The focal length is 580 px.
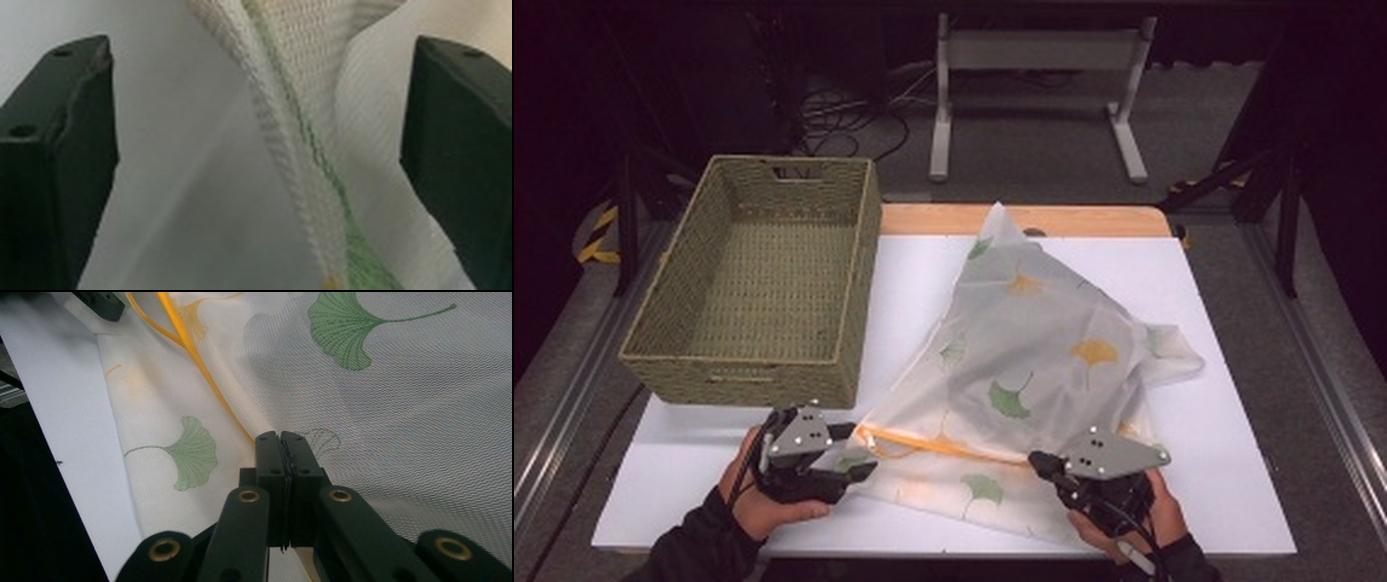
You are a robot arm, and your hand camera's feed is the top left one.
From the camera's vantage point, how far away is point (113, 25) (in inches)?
5.61

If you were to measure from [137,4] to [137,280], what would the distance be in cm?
7.0

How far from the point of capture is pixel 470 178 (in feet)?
0.266

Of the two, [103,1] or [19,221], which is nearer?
[19,221]

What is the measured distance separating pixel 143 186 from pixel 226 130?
0.023 meters

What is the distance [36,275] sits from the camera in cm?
7.8

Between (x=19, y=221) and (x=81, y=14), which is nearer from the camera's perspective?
(x=19, y=221)

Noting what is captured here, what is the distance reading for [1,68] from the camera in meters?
0.135

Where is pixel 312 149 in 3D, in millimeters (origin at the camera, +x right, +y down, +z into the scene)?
(8, 0, 85)

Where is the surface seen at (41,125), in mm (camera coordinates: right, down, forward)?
(-28, -3, 75)

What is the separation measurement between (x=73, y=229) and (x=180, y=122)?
5.5 centimetres

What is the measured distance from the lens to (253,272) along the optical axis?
11.9 centimetres

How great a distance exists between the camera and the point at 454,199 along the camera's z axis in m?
0.085

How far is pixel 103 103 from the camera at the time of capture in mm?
94

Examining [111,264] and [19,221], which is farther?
[111,264]

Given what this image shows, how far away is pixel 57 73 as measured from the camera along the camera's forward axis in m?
0.088

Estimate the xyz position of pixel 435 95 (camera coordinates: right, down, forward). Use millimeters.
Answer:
(27, -8, 89)

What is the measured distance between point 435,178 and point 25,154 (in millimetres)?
59

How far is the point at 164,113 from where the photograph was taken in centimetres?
13.3

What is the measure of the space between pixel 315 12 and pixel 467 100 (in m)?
0.026

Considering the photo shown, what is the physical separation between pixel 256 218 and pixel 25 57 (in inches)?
2.67
